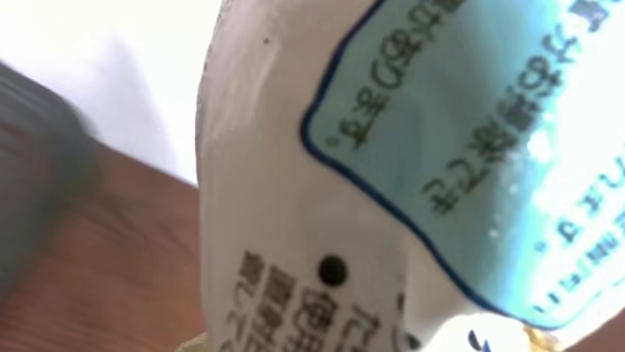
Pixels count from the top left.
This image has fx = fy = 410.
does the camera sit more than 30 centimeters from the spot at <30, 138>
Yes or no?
Yes
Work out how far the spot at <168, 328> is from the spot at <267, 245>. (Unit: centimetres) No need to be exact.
I'd say 57 centimeters.
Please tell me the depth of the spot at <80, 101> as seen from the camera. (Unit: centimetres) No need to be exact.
Approximately 60 centimeters.
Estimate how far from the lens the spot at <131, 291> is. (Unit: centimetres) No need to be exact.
56 centimeters, roughly.
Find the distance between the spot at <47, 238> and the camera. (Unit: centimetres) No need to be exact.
53 centimeters.
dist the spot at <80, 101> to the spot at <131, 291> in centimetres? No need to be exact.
Looks like 29 centimeters.
